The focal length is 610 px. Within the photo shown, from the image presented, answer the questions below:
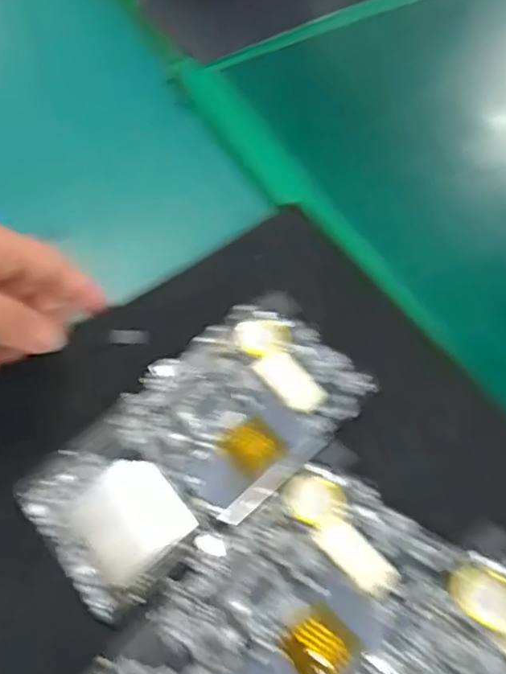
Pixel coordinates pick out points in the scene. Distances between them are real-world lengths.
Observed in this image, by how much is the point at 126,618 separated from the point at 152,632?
0.039ft

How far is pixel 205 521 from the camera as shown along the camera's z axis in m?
0.270

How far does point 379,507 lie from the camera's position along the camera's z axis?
0.892 feet

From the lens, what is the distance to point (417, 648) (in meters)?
0.248

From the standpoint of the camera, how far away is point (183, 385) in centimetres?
29.4

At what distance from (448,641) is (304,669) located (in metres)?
0.057

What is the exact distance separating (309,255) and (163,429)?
0.115 meters

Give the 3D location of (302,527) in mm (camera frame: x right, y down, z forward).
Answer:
(20, 80, 268)

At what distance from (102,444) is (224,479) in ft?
0.192

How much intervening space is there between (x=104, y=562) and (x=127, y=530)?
1.5 cm

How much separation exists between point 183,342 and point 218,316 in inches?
0.89

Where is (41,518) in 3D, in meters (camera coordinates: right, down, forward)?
(-0.094, 0.078, 0.269)

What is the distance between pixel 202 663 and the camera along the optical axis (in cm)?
24.7

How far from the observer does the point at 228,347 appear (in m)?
0.301

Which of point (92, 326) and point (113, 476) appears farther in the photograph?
point (92, 326)

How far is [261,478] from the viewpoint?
0.903ft

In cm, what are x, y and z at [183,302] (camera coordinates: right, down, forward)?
(-3.7, -1.9, 31.3)

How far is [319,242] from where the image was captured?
1.040 ft

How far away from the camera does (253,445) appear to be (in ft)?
0.917

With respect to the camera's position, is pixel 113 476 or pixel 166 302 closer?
pixel 113 476
